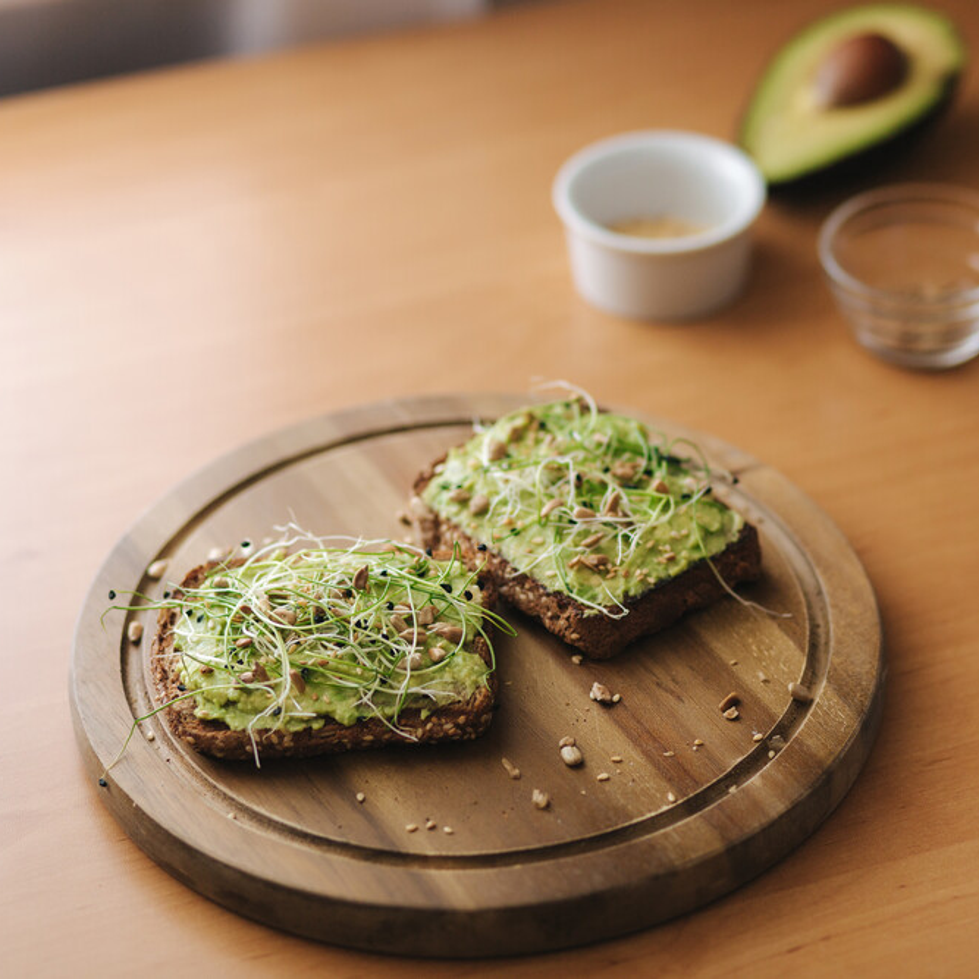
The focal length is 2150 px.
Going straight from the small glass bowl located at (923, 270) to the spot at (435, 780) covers 28.5 cm.
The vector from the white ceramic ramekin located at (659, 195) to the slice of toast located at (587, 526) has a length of 19.0 cm.
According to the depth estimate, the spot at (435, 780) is 57.8 cm from the camera.
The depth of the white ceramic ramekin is 76.8 cm.
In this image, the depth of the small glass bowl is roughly 76.1 cm.
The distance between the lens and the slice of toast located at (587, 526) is 61.9 cm.
